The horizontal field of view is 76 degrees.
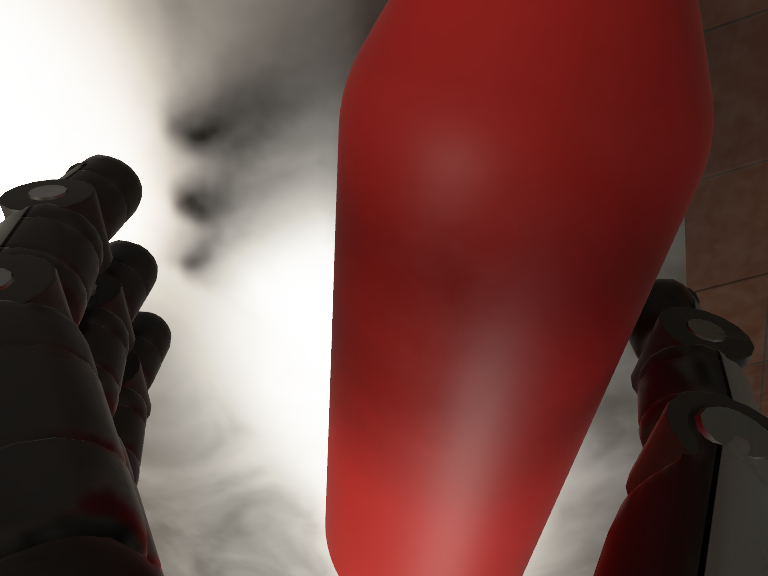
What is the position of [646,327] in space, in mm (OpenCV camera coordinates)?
(65, 10, 122)

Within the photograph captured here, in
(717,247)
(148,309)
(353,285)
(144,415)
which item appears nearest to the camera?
(353,285)

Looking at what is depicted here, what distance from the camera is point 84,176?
10.6cm

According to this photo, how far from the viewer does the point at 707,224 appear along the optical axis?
3.701 feet

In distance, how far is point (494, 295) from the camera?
8.1cm

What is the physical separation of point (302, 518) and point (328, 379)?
0.091 metres

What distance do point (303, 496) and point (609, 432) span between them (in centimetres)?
13.5

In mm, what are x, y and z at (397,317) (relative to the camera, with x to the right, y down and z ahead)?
(2, 5, 91)

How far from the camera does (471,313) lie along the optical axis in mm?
84

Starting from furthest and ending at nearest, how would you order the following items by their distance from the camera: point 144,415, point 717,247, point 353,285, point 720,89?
point 717,247, point 720,89, point 144,415, point 353,285

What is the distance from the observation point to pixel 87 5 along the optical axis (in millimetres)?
120

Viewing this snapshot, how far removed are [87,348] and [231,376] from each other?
11.9 cm

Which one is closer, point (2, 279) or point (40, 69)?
point (2, 279)

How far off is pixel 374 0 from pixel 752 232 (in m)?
1.328

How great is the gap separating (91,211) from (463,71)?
7.6cm

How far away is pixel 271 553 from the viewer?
0.251m

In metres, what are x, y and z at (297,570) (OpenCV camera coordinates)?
(-0.045, 0.148, 0.259)

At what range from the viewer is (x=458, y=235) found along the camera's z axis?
77 mm

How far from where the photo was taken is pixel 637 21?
0.067m

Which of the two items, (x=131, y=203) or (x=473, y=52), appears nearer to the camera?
(x=473, y=52)

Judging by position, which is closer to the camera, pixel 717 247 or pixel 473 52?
pixel 473 52

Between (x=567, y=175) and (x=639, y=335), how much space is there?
0.072 metres

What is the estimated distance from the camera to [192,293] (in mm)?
165
